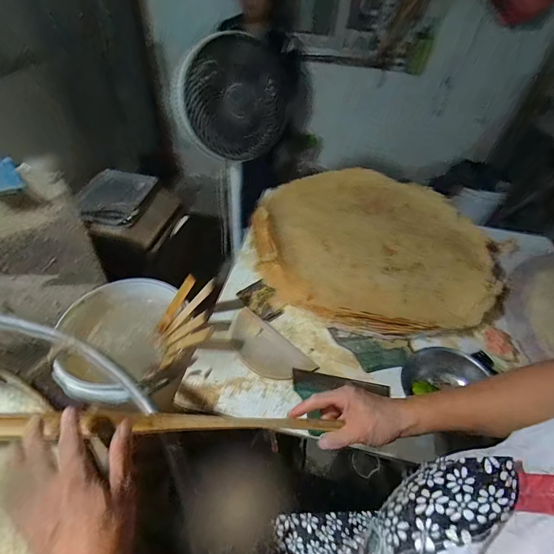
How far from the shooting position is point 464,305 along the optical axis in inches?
30.27

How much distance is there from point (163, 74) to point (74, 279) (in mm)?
1832

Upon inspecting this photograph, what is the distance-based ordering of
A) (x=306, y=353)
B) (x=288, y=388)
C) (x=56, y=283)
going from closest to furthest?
(x=288, y=388), (x=306, y=353), (x=56, y=283)

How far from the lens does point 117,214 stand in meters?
0.862

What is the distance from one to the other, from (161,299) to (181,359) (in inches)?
9.26

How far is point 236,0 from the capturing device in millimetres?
1674

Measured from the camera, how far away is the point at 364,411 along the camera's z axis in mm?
406

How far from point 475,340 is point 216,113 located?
0.841 metres

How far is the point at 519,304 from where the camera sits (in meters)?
0.819

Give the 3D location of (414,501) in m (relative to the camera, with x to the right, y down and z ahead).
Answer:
(0.100, 0.163, 0.238)

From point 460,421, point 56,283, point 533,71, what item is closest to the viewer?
point 460,421

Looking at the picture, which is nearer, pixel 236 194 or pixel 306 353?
pixel 306 353

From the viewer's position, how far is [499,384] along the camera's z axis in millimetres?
390

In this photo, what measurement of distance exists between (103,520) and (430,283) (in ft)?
2.588

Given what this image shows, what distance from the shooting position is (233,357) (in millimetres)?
676

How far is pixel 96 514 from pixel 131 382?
0.725ft

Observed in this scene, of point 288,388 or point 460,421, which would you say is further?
point 288,388

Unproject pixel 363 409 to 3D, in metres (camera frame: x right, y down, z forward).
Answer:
(0.107, 0.164, 0.406)

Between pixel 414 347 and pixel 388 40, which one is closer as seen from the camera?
pixel 414 347

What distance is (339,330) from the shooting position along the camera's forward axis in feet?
2.457

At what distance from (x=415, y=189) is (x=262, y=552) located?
3.362 feet

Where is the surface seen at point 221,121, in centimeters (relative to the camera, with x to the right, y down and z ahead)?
(-14.5, -41.0, 86.2)

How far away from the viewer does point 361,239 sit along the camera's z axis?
0.918 m
